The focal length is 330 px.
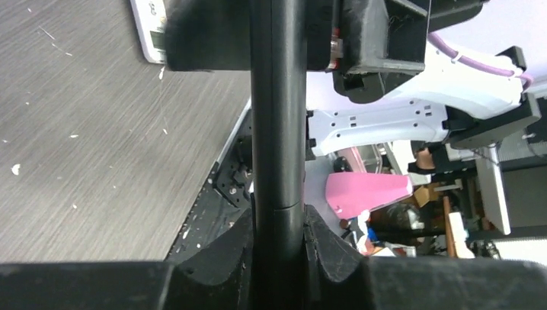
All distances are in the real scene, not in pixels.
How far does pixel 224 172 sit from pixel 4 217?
0.963ft

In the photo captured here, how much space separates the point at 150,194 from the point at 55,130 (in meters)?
0.130

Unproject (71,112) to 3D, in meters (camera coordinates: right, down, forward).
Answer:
(-0.223, -0.047, 0.371)

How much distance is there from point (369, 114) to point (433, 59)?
17.0 centimetres

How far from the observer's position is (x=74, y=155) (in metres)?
0.363

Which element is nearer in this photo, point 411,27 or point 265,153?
point 265,153

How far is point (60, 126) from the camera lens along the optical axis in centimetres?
35.8

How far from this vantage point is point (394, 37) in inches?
5.38

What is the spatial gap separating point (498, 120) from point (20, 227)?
0.530 meters

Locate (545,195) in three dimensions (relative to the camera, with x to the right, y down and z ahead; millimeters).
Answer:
(3477, 511, 4037)

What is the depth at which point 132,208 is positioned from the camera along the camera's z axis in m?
0.405

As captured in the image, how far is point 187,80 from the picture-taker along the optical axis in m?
0.528

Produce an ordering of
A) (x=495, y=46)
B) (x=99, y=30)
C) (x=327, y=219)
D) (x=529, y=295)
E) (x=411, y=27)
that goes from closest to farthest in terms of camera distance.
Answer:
1. (x=529, y=295)
2. (x=411, y=27)
3. (x=99, y=30)
4. (x=495, y=46)
5. (x=327, y=219)

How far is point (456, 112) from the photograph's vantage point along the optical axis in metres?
0.435

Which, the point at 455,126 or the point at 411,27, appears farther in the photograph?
the point at 455,126

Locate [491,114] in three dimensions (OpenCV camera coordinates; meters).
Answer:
(0.266, -0.050, 0.392)

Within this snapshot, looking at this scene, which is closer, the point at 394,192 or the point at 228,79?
the point at 228,79

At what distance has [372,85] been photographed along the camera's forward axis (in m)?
0.289

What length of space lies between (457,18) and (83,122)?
1.265 ft

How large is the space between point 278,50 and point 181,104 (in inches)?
17.86

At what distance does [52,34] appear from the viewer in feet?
1.222

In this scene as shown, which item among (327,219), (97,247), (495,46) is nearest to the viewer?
(97,247)

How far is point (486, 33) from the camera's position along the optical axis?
2.147 ft
